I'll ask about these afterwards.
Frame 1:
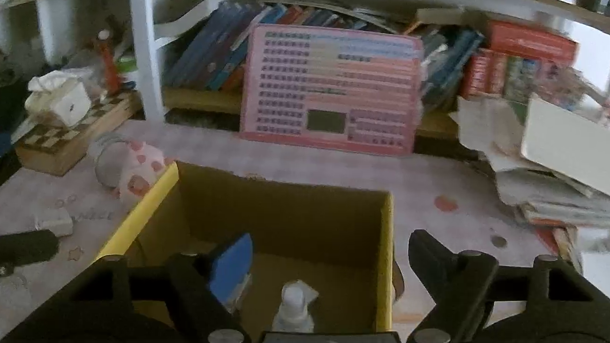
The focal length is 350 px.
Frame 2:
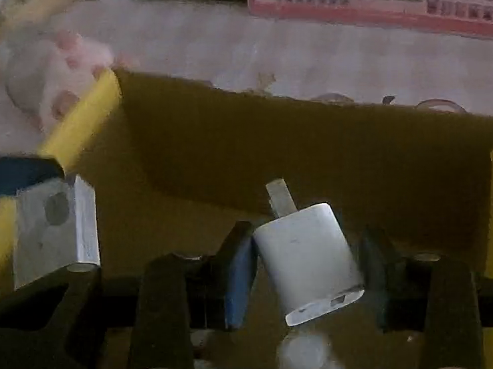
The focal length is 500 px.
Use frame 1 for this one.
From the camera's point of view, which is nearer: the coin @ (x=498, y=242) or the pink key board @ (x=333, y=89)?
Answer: The coin.
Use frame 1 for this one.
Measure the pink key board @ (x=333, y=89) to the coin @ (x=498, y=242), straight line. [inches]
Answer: 14.8 inches.
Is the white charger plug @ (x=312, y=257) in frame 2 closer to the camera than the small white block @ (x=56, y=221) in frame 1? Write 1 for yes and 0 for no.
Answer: 1
